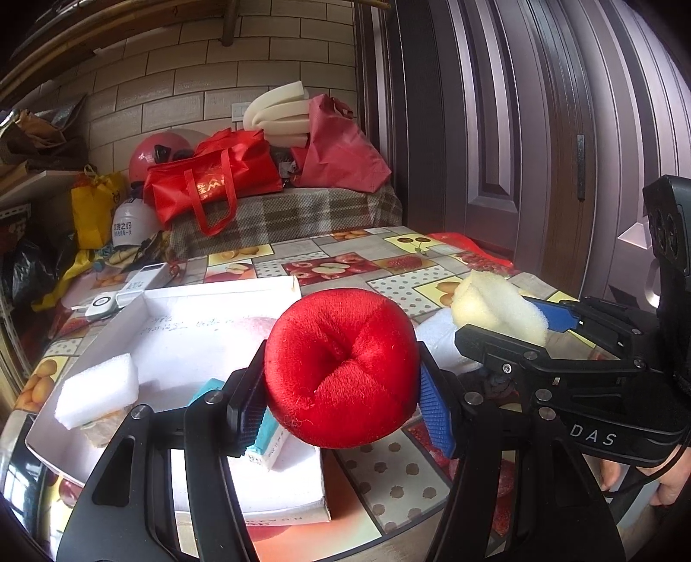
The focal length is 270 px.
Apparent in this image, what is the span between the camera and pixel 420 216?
35.45 inches

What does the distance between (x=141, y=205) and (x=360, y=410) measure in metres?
0.908

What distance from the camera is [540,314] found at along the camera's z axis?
5.40 inches

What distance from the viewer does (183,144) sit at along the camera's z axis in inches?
27.01

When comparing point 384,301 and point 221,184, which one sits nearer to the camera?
point 384,301

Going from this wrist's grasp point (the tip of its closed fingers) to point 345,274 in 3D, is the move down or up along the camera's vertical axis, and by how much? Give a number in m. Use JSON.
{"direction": "up", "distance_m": 0.049}

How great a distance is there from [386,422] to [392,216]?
2.687ft

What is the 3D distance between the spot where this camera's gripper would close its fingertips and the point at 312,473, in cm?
9.1

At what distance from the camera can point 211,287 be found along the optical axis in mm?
339

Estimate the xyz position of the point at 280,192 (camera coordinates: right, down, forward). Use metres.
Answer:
(-0.190, -0.279, 0.778)

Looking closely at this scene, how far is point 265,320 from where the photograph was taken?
9.60 inches

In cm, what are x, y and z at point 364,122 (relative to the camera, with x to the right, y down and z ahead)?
(8.9, -64.2, 93.0)

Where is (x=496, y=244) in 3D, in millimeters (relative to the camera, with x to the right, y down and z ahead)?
(496, -123, 750)

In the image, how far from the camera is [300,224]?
2.534ft

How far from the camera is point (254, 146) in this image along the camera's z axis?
65.7 cm

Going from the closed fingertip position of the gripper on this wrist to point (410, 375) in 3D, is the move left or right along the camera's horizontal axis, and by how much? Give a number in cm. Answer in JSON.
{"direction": "right", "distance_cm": 2.6}

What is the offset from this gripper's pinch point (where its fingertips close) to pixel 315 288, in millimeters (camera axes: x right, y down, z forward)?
(-41, -25, 281)

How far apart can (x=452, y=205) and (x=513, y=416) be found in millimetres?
958

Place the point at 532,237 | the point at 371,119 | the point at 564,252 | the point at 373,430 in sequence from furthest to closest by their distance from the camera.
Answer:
the point at 371,119 → the point at 532,237 → the point at 564,252 → the point at 373,430

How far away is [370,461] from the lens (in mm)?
151

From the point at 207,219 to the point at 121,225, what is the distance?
33.7 centimetres

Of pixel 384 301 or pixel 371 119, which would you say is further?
pixel 371 119

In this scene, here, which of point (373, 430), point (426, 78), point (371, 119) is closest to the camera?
point (373, 430)

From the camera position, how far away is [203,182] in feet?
2.027

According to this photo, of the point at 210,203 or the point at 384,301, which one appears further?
the point at 210,203

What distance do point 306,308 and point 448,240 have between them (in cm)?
87.7
